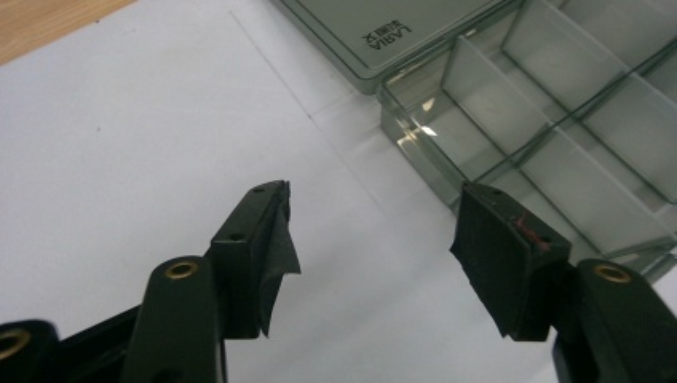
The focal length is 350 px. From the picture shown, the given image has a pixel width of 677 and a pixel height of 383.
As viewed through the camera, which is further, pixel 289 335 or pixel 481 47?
pixel 481 47

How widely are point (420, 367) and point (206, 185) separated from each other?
0.144m

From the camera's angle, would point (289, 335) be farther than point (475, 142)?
No

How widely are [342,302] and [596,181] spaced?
126 millimetres

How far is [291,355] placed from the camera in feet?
0.534

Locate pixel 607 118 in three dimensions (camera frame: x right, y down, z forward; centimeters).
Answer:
(14.1, -3.8, 18.0)

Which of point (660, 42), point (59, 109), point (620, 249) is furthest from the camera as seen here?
point (59, 109)

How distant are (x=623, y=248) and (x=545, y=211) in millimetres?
36

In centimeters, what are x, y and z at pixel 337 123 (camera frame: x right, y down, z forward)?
(-0.1, -4.0, 20.4)

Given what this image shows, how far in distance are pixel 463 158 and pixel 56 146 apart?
24.0 centimetres

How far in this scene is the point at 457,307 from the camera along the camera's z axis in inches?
6.57

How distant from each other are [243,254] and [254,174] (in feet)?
0.424

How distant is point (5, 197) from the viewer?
196mm

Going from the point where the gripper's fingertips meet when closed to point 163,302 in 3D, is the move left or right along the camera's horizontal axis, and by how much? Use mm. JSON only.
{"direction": "left", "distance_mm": 40}

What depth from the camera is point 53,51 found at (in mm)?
232

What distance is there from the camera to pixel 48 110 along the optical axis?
216 millimetres

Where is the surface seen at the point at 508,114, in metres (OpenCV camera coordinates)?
(0.084, -0.039, 0.172)

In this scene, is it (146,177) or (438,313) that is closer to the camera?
(438,313)

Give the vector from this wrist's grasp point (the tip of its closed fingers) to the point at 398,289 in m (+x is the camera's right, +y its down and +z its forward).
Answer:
(0.020, 0.041, 0.057)

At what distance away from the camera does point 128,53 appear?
0.229m

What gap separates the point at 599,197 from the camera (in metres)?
0.152

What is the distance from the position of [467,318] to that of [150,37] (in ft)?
0.852

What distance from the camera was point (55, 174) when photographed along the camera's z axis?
0.657 feet

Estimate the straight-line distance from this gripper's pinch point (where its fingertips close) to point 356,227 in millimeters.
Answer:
70

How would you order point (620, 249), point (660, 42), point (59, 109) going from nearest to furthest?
point (620, 249)
point (660, 42)
point (59, 109)

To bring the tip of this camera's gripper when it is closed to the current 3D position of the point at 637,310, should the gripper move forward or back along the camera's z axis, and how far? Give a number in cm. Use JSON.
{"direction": "back", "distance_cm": 5.7}

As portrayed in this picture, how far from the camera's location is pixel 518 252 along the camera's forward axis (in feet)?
0.238
